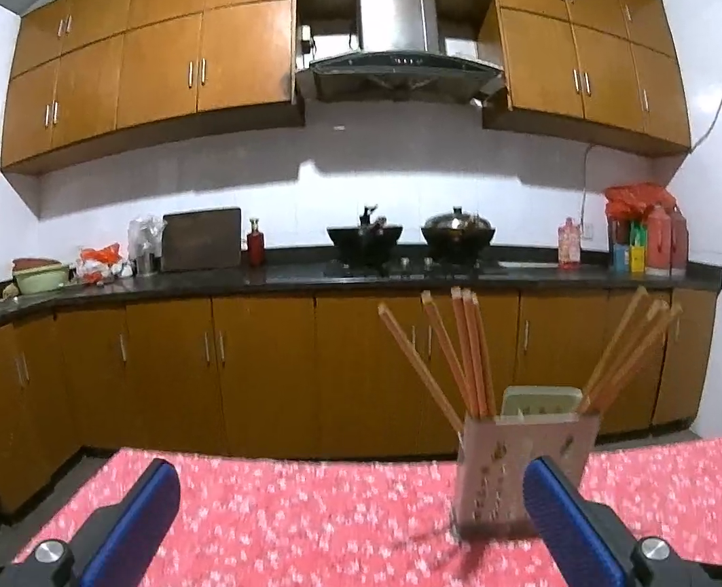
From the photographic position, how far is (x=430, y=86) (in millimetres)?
1712

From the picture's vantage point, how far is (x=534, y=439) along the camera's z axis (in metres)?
0.33

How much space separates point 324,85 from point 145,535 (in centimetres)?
189.0

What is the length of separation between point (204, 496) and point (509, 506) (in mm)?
344

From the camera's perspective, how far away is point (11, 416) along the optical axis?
1.10 m

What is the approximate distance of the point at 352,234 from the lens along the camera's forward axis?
5.379 feet

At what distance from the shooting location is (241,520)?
15.32 inches

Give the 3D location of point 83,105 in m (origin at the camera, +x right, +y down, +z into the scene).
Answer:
(-1.291, -0.946, 1.521)

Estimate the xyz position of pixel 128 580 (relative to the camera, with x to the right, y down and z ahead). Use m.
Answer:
(-0.051, 0.061, 0.064)

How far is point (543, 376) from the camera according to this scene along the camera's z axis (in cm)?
153.8

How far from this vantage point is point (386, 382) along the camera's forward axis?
152.3cm

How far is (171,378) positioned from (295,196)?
102.3 cm

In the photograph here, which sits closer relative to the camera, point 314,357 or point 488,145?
point 314,357

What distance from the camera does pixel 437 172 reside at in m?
1.98

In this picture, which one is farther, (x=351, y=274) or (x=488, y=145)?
(x=488, y=145)

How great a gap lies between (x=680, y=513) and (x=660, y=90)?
2170 mm

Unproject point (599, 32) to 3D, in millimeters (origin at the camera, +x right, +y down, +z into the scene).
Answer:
(1168, -1342, 1527)

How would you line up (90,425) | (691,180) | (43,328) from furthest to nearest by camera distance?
(691,180), (90,425), (43,328)

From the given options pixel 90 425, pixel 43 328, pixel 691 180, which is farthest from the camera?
pixel 691 180

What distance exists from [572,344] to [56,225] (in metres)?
2.73

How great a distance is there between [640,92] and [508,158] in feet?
2.74

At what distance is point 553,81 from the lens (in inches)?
61.86

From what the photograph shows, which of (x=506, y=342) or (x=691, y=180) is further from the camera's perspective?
(x=691, y=180)
